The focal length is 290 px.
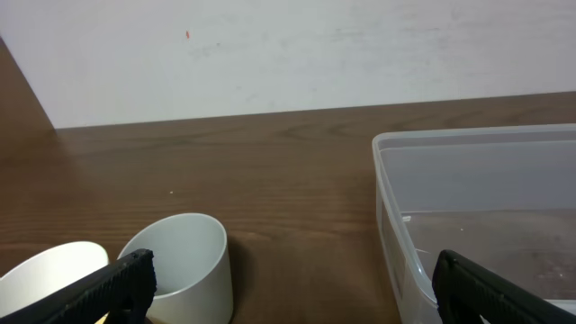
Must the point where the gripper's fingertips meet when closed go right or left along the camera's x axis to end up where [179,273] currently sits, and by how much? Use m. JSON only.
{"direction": "left", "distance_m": 0.098}

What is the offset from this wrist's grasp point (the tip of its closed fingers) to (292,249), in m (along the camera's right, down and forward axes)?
(0.004, 0.057, 0.211)

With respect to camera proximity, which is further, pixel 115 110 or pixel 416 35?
pixel 115 110

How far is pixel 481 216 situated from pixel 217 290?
11.34 inches

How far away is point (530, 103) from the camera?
543mm

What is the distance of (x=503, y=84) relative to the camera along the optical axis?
55.7 centimetres

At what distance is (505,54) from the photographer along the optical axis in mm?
527

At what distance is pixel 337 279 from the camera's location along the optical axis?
273 millimetres

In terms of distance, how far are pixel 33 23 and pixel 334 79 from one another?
561 mm

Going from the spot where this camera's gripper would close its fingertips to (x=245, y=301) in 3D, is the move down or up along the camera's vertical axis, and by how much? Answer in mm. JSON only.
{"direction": "down", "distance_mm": 91}

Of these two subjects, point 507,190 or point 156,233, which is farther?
point 507,190

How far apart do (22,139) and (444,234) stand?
763 mm

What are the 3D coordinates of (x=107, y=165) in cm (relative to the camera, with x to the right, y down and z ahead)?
(-30.6, 0.4, 48.7)

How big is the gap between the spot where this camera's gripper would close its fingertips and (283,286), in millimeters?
195

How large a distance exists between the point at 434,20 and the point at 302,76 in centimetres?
24.6

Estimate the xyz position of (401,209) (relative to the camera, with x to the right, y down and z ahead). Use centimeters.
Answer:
(12.7, 5.2, 33.0)

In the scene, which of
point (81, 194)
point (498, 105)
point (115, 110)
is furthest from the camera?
point (115, 110)

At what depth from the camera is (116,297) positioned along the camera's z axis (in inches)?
2.98

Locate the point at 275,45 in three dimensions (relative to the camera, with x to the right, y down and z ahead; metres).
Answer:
(-0.025, -0.214, 0.531)

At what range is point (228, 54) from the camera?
0.543m

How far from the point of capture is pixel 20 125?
1.893 feet

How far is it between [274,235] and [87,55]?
20.51 inches

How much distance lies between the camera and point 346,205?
0.357 meters

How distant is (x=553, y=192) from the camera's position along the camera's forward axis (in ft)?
1.007

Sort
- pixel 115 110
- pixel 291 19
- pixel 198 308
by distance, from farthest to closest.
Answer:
pixel 115 110 > pixel 291 19 > pixel 198 308

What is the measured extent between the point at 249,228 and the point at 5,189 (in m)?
0.414

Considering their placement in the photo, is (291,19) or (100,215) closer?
(100,215)
